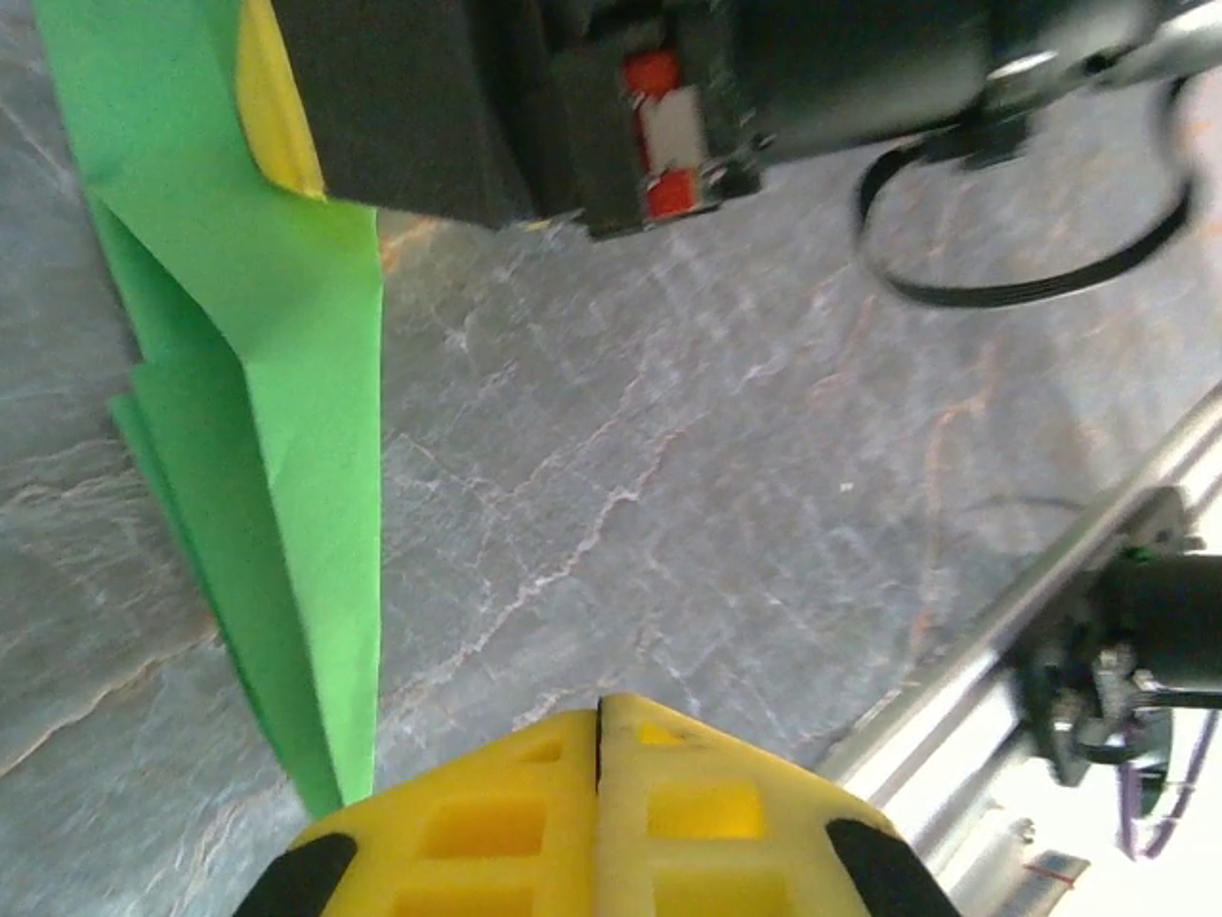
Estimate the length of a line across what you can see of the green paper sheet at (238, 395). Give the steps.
Physical size ≈ 5.0 cm
Edge pixels: (117, 419), (377, 369)
Size in pixels = √((377 - 117)² + (419 - 369)²) = 265 px
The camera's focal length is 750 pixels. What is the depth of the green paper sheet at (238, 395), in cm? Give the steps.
Depth = focal length · physical size / size in pixels = 750 · 5.0 / 265 = 14.2 cm
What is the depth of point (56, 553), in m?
0.13
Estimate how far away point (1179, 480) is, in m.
0.44
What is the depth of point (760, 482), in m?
0.23
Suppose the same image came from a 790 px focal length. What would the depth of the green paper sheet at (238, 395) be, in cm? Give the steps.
Depth = focal length · physical size / size in pixels = 790 · 5.0 / 265 = 14.9 cm
